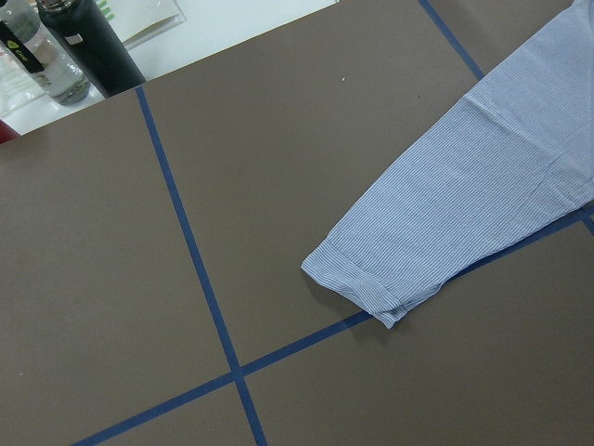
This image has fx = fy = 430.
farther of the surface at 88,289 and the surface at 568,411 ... surface at 88,289
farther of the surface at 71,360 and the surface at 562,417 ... surface at 71,360
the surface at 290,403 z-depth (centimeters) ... 42.5
